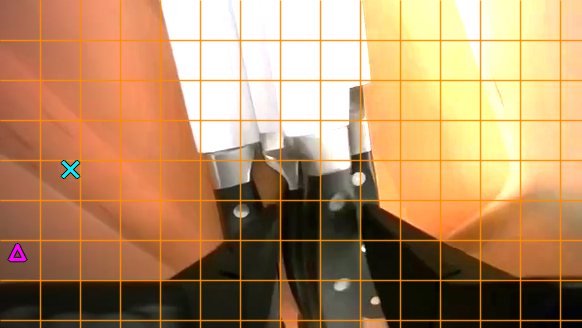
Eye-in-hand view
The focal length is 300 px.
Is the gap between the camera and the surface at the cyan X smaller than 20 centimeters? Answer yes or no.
Yes
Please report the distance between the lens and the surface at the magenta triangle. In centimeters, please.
About 11.6 centimeters
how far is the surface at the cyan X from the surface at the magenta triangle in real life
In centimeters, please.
About 4.4 centimeters
